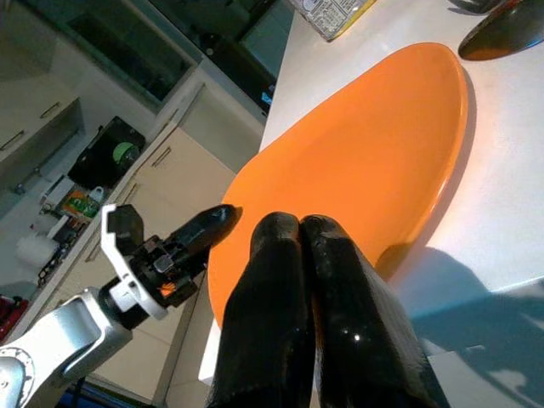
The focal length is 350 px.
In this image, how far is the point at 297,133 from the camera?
0.34 m

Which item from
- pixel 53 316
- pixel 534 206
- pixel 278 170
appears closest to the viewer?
pixel 534 206

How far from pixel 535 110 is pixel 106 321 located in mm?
311

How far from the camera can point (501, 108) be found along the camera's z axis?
0.17m

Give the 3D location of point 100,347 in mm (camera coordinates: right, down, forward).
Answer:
(-135, 115, 269)

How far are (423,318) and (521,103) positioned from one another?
0.11 metres

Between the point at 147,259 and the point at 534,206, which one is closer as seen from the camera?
the point at 534,206

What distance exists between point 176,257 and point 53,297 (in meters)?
1.54

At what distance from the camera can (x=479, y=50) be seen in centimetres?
20.9

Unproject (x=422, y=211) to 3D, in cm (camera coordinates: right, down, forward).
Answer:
(7.4, 0.5, 16.9)

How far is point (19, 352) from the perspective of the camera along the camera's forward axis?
0.26m

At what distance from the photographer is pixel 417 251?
0.16m

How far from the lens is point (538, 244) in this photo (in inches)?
4.76

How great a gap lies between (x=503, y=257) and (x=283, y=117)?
345mm

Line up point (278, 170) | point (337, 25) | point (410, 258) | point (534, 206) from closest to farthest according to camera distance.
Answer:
point (534, 206) < point (410, 258) < point (278, 170) < point (337, 25)

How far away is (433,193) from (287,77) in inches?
17.15

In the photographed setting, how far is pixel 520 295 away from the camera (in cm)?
12.2

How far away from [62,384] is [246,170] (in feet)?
0.79

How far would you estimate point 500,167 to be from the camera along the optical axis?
0.15m

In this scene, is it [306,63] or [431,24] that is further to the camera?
[306,63]

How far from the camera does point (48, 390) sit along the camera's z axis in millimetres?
252

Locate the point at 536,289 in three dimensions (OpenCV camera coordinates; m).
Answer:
(0.092, 0.031, 0.118)
